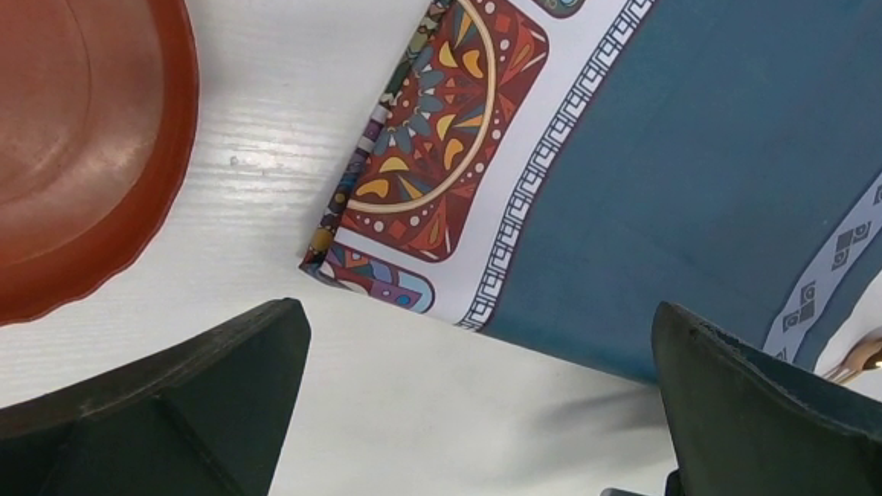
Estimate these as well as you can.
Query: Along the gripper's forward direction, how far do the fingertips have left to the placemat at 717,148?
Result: 15.2 cm ahead.
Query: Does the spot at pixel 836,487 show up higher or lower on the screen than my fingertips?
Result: In the photo, the spot at pixel 836,487 appears lower than the fingertips.
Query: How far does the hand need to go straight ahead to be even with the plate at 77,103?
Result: Roughly 6.8 cm ahead of the tips.
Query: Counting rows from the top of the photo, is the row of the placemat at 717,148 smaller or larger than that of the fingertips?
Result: The row number is smaller for the placemat at 717,148.
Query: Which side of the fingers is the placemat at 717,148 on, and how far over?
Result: My estimate is 12.3 cm to the right.
